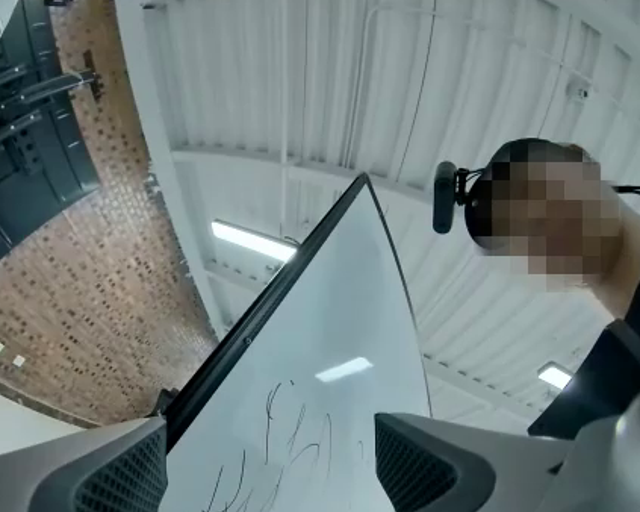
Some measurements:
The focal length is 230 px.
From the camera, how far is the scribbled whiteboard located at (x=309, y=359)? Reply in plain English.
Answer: It's 0.26 metres away.
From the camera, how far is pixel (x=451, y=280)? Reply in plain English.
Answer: It's 1.93 metres away.
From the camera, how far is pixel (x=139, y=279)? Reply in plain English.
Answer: It's 2.00 metres away.
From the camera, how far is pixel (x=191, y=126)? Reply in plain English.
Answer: It's 2.01 metres away.
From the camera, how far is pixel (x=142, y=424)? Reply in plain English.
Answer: It's 0.05 metres away.
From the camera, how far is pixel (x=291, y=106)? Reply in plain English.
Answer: It's 1.75 metres away.
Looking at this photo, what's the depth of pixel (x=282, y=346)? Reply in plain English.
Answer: Close to 0.22 metres.
